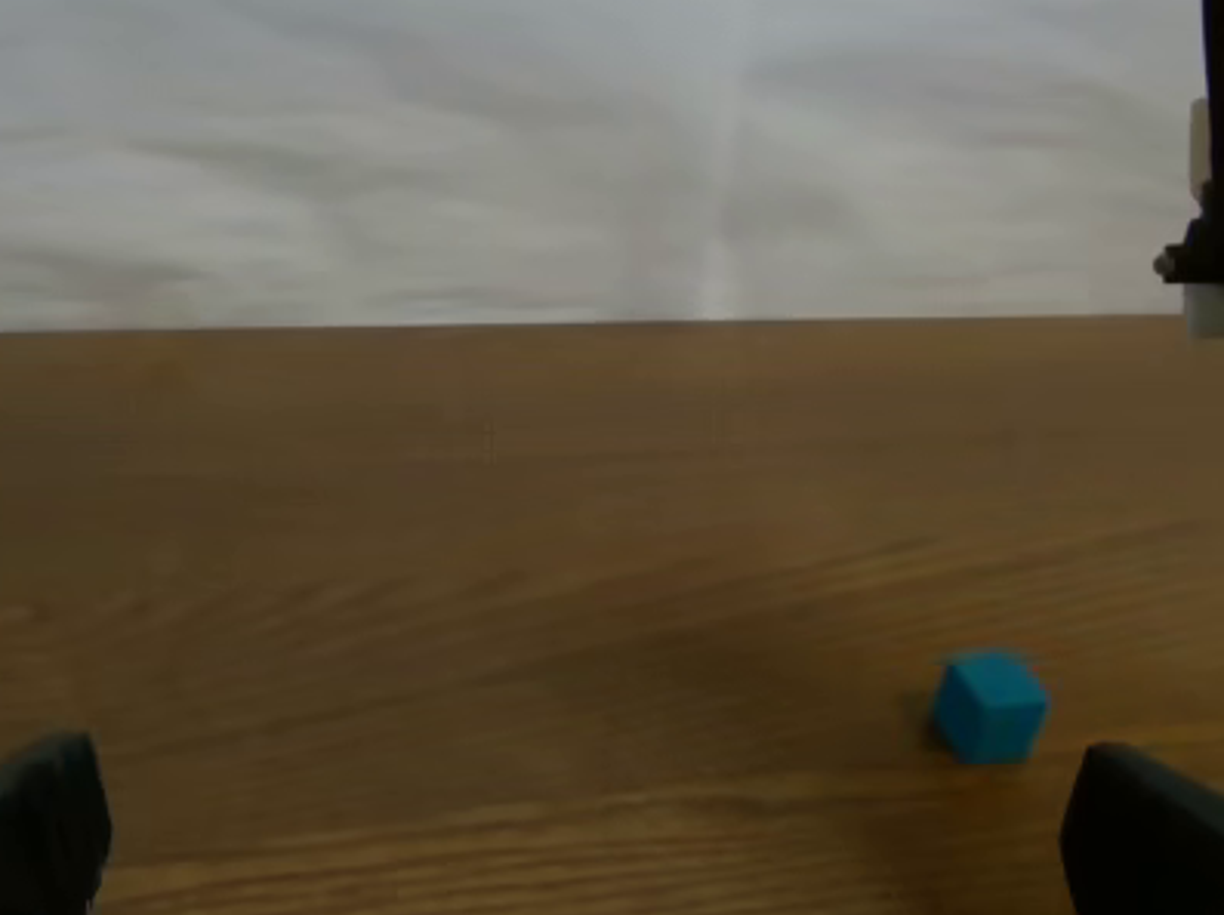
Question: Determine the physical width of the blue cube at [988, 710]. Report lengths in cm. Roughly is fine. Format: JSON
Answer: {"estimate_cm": 4}

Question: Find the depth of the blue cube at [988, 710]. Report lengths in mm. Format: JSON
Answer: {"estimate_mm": 337}

